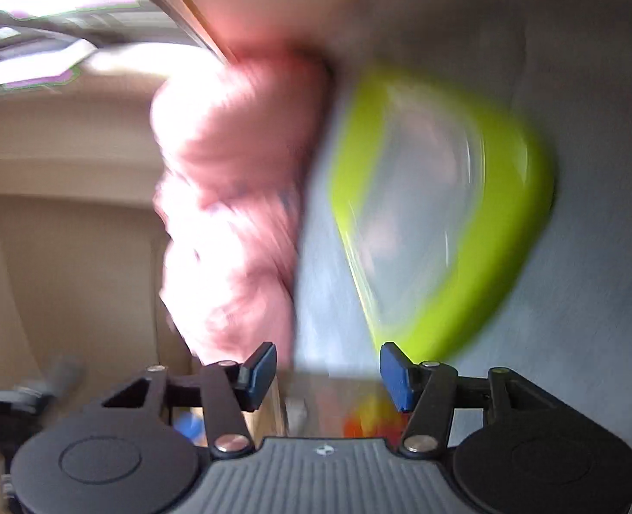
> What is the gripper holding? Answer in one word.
Nothing
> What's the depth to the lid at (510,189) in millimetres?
roughly 153 mm
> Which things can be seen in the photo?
There is a lime green item with a clear centre, some pink bundles, a grey surface, a few colourful things low in the view and a black gripper with blue tips.
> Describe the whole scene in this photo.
A black gripper with blue fingertips is open in front of a dark grey surface, where a lime green item with a clear middle lies. Beside it are pink bundles that look like plastic bags, with a beige background on the left. The picture is a little blurry and appears tilted.
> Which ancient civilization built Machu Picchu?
The Inca
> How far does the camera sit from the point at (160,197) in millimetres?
roughly 1024 mm
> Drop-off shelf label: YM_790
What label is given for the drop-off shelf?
The drop-off shelf's label is YM_790.
